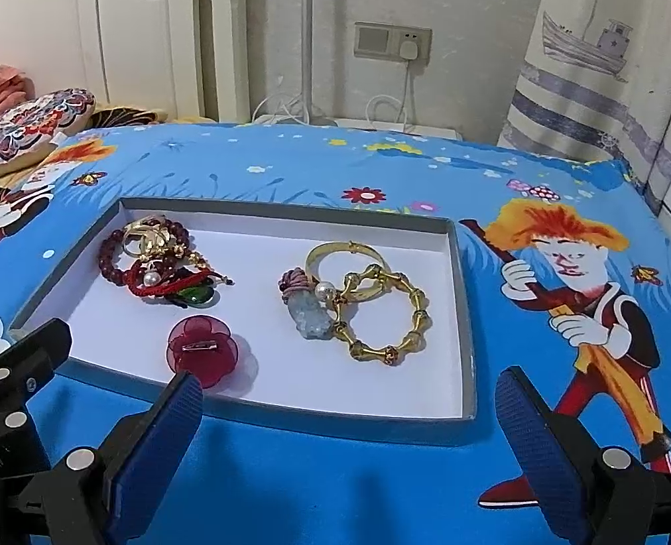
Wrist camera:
Question: distance between the shallow grey box at column 414, row 260 and the pale blue stone pendant at column 311, row 321? Round it. Tell me briefly.
Answer: ~4in

Question: What is the distance between the red flower brooch at column 205, row 354 and point column 84, row 22, measured point to point? Round it. Tell me briefly.
Answer: Straight line: 45in.

Question: Checking: how far is point column 364, row 504 from point column 272, row 44? Round it. Answer in a sentence.
Answer: They're about 38in apart.

Question: By what amount is point column 570, row 126 deeper than the shallow grey box at column 414, row 260? Round it. Tell me briefly.
Answer: by 10in

Question: How far does the pale blue stone pendant at column 311, row 321 lie from the point of view of this shot? Round it. Answer in a sentence.
Answer: I'd estimate 10in.

Question: I need to know if point column 272, row 44 is closer than 51in to the camera. Answer yes or no.
Answer: yes

